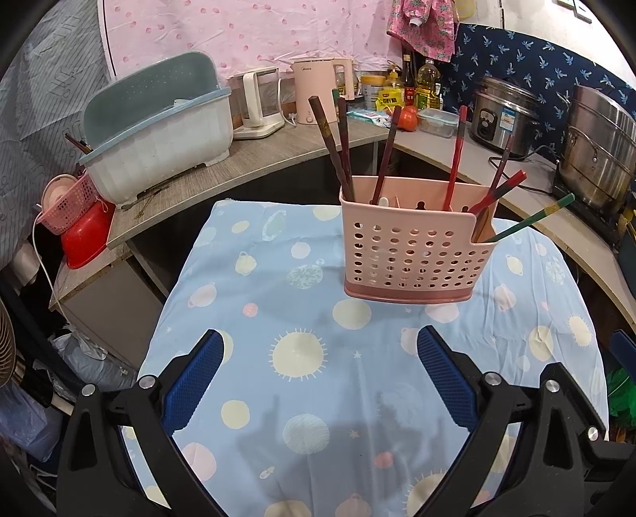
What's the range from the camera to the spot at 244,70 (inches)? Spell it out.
twenty-four inches

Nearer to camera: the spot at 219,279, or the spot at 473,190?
the spot at 473,190

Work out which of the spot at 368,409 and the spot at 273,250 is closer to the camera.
the spot at 368,409

